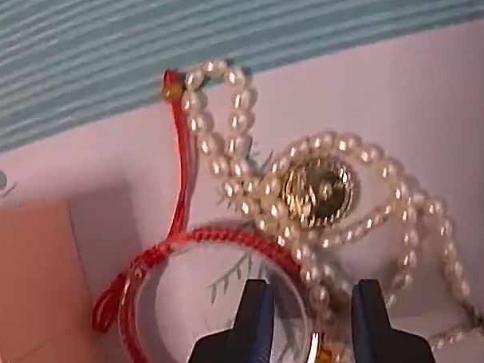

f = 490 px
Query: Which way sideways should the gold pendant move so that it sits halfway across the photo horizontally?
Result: left
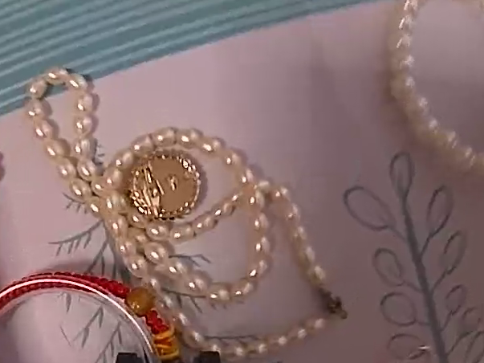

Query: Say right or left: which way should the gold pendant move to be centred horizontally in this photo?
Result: right
